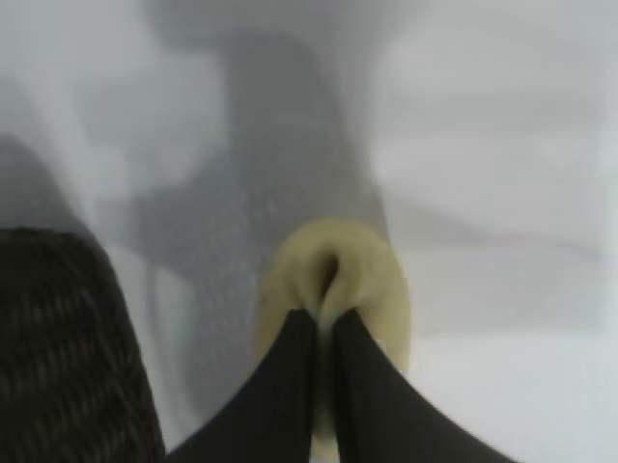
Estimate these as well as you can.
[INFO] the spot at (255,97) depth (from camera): 17.7 cm
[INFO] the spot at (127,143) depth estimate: 20.1 cm
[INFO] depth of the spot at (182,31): 18.2 cm
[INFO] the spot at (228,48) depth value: 17.7 cm
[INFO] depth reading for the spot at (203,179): 19.2 cm
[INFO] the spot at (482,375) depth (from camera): 16.8 cm
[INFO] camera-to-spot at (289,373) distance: 8.8 cm
